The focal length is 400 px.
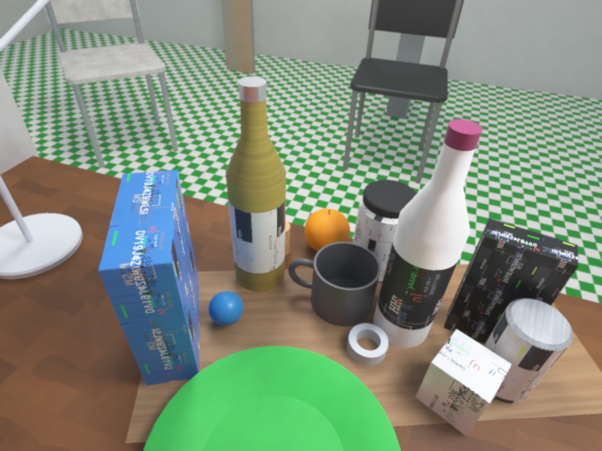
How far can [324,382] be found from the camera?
18.91 inches

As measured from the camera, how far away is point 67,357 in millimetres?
507

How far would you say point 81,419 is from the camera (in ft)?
1.478

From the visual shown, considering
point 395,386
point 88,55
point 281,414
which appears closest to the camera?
point 281,414

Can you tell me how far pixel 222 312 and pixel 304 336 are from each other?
0.115m

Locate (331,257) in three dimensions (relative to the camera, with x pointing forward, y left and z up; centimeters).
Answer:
(58.7, -4.5, -4.7)

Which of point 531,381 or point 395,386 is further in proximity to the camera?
point 395,386

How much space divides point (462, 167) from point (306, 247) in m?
0.341

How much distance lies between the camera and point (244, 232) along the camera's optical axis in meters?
0.526

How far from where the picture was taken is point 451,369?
0.426 metres

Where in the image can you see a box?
(509, 276)

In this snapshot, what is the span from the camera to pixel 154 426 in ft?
1.402

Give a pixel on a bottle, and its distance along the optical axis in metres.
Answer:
(427, 243), 0.417 metres

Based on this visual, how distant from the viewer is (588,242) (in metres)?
1.759

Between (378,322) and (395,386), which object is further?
(378,322)

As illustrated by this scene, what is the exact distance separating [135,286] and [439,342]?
39.5 centimetres

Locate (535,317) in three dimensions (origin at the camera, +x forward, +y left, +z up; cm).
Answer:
(42.9, -25.0, -9.8)

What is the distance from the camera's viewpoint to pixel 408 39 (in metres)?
2.330

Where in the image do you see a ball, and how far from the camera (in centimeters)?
(226, 308), 52.2 centimeters

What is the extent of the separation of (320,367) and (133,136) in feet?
7.185
